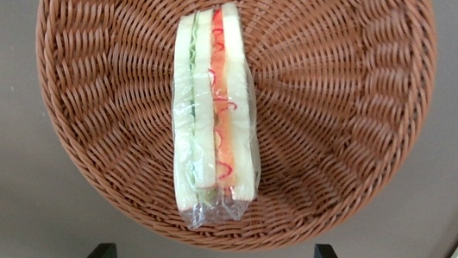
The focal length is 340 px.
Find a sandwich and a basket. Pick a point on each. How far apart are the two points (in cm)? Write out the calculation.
Sandwich: at (213, 133), depth ~ 20.7 cm
Basket: at (353, 103), depth ~ 28.3 cm
Offset across the image ~ 11.5 cm
Depth offset = 28.3 - 20.7 = 7.6 cm
Total distance = sqrt(offset across the image**2 + depth offset**2) = sqrt(11.5**2 + 7.6**2) = 13.8 cm
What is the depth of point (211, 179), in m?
0.20
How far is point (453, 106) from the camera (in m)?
0.29
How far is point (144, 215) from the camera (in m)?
0.29
